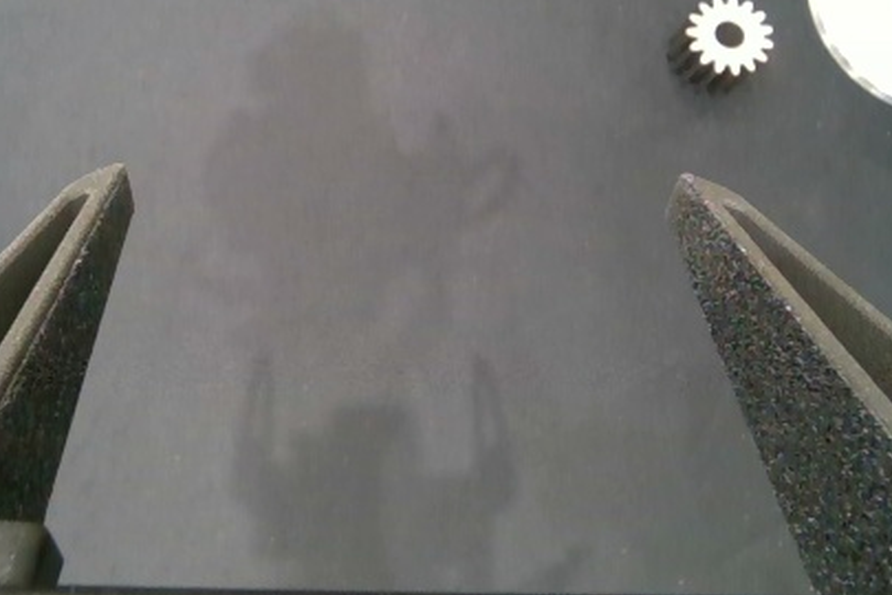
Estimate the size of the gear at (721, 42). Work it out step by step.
Real size ≈ 3.9 cm
Edge pixels: (690, 19), (755, 69)
Size in pixels = √((755 - 690)² + (69 - 19)²) = 82 px
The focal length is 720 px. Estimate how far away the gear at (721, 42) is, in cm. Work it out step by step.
Depth = focal length · real size / size in pixels = 720 · 3.9 / 82 = 34.2 cm
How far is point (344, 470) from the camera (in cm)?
33.6
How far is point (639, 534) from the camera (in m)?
0.327
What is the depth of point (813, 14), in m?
0.379
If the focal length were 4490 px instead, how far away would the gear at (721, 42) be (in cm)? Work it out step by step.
Depth = focal length · real size / size in pixels = 4490 · 3.9 / 82 = 213.5 cm
